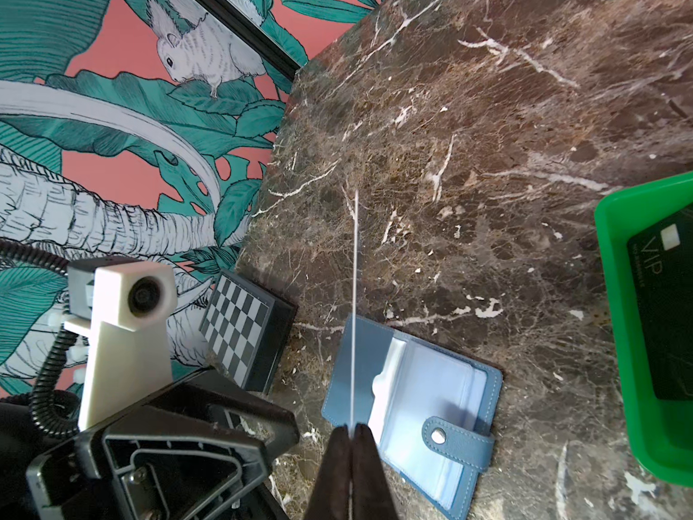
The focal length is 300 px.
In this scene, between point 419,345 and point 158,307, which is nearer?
point 158,307

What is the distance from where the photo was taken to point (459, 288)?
0.265 m

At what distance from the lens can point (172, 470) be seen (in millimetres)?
150

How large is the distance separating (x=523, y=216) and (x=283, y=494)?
1.218 feet

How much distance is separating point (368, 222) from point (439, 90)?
0.538 feet

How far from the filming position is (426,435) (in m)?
0.216

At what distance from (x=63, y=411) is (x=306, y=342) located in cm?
25.4

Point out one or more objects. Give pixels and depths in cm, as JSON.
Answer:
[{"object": "green tray", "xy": [624, 315], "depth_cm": 14.8}]

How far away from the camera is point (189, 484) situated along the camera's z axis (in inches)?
6.00

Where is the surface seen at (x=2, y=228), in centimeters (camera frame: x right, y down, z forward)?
(-53.1, -4.6, 47.4)

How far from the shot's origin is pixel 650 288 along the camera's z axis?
16.4cm

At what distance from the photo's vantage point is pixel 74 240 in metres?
0.529

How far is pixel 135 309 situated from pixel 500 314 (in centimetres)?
24.4

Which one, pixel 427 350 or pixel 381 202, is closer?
pixel 427 350

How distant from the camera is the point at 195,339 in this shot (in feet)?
2.168

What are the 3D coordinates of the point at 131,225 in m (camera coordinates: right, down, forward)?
(-0.409, -0.060, 0.583)

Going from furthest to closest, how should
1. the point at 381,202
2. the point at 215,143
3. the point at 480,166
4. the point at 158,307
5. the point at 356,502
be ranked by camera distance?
the point at 215,143, the point at 381,202, the point at 480,166, the point at 158,307, the point at 356,502

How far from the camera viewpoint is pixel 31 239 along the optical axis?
494 millimetres
